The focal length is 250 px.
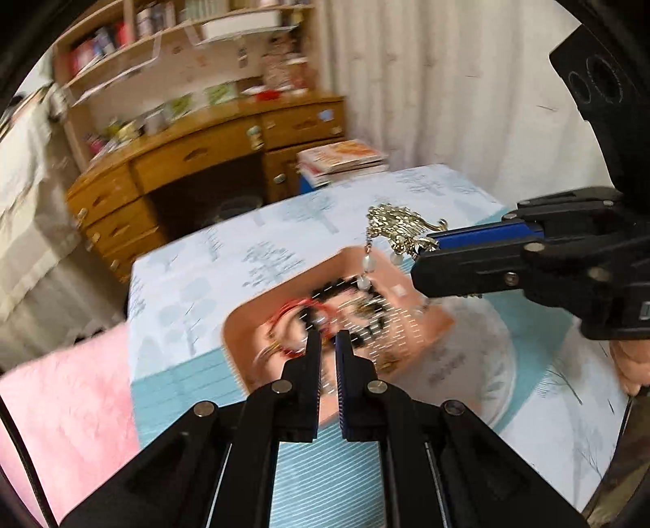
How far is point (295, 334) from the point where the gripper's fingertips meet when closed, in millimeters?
120

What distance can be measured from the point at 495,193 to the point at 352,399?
0.57 m

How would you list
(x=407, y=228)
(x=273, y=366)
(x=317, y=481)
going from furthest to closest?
1. (x=273, y=366)
2. (x=317, y=481)
3. (x=407, y=228)

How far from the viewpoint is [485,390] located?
0.627 ft

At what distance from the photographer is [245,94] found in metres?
1.00

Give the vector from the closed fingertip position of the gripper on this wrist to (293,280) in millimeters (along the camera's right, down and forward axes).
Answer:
(-28, -30, 107)

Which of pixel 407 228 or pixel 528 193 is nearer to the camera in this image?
pixel 407 228

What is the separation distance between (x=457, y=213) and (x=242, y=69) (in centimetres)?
127.8

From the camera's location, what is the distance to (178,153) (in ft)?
2.27

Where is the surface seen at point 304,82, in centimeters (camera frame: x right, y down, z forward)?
(-8.2, -85.2, 86.0)

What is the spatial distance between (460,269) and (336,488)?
0.20 m

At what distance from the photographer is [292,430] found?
0.213 ft

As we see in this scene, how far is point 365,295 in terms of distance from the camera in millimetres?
268

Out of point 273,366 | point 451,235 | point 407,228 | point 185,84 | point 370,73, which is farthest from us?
point 185,84

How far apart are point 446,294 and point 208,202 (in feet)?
4.30

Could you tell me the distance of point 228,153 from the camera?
78.4 cm

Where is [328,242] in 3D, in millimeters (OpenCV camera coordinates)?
(7, -44, 333)

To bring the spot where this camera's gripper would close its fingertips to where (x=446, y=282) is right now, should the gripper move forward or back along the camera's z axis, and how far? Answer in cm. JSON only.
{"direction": "back", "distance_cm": 4.6}

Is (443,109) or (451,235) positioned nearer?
(451,235)

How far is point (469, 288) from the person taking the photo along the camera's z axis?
0.08m

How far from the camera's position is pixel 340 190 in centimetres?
41.7

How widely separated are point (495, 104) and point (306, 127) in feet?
2.22

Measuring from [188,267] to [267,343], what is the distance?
175 millimetres

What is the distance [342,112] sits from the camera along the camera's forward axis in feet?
2.75

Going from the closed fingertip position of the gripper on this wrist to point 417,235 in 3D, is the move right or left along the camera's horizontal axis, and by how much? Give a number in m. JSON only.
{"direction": "right", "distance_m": 0.050}

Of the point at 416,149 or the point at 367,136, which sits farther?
the point at 367,136

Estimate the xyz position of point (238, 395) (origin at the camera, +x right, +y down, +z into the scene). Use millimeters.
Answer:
(-80, 113, 207)
